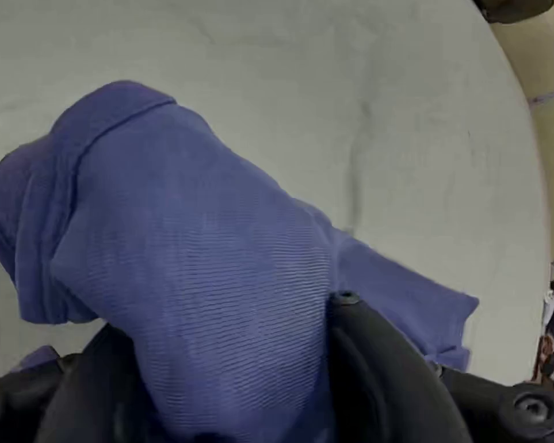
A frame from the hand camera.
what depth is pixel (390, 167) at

0.358 m

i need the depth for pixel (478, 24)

0.826 m

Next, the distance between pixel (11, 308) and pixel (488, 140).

0.817 m

